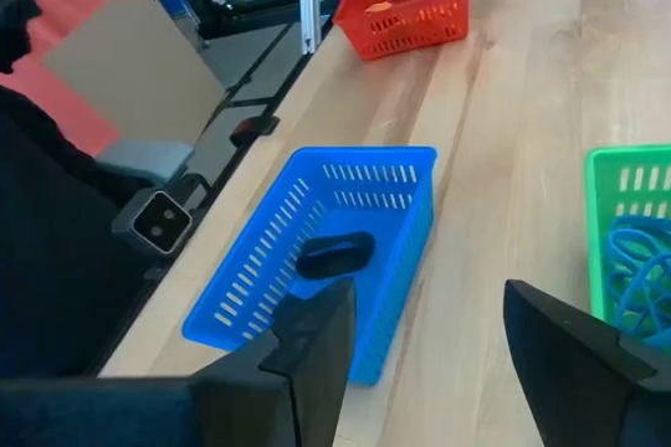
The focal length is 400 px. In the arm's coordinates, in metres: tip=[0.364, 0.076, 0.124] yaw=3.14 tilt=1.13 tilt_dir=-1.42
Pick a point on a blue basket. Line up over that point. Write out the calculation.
Blue basket: pixel (346, 190)
Spot straight below the gripper: (497, 425)
Gap right in the picture ~ -0.082 m
Gap up in the picture ~ 0.166 m
Picture right, in the arm's axes = (cos(yaw), sin(yaw)) = (cos(3.14), sin(3.14)) = (-1.000, 0.002)
Picture up, in the arm's axes = (-sin(yaw), cos(yaw)) = (-0.002, -1.000)
Move = gap right * picture right + gap up * picture up = -0.082 * (-1.000, 0.002) + 0.166 * (-0.002, -1.000) = (0.082, -0.166) m
Goal = tip + move = (0.364, 0.076) + (0.082, -0.166) = (0.446, -0.090) m
Distance to move = sqrt(0.082**2 + (-0.166)**2) = 0.185 m
Lined up to begin with (within 0.02 m)? 0.185 >= 0.02, so no
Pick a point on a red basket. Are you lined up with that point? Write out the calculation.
Red basket: pixel (414, 24)
Spot straight below the gripper: (497, 425)
Gap right in the picture ~ -0.014 m
Gap up in the picture ~ 0.382 m
Picture right, in the arm's axes = (cos(yaw), sin(yaw)) = (cos(3.14), sin(3.14)) = (-1.000, 0.002)
Picture up, in the arm's axes = (-sin(yaw), cos(yaw)) = (-0.002, -1.000)
Move = gap right * picture right + gap up * picture up = -0.014 * (-1.000, 0.002) + 0.382 * (-0.002, -1.000) = (0.013, -0.382) m
Goal = tip + move = (0.364, 0.076) + (0.013, -0.382) = (0.377, -0.306) m
Distance to move = sqrt(0.013**2 + (-0.382)**2) = 0.382 m
Lined up (within 0.02 m)? 0.382 >= 0.02, so no
